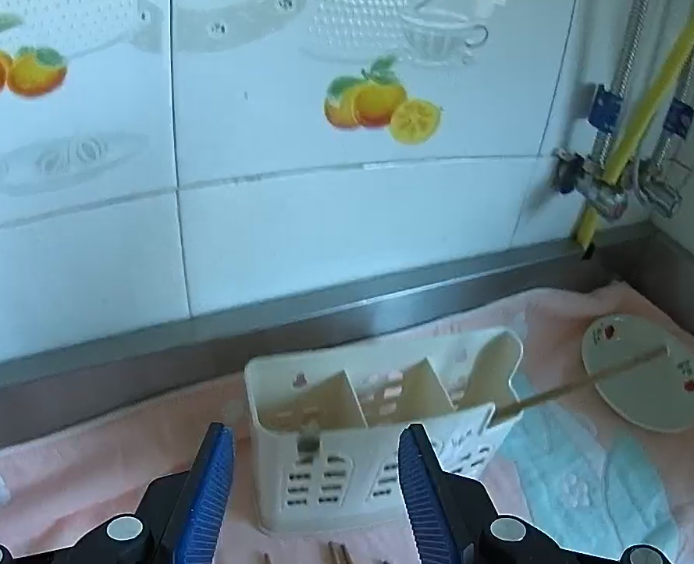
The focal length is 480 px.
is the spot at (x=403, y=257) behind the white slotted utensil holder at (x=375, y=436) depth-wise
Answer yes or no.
Yes
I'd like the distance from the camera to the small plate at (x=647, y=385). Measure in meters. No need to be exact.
From the lens, the small plate at (x=647, y=385) is about 0.50 m away.
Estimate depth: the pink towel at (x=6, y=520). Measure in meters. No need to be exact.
Measured from the camera, the pink towel at (x=6, y=520) is 0.28 m away.
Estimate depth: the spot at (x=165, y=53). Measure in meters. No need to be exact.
Relative to the camera, the spot at (x=165, y=53) sits at a depth of 0.24 m.
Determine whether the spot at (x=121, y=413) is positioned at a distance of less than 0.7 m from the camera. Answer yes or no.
Yes
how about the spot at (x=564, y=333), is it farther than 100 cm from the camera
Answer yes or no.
No
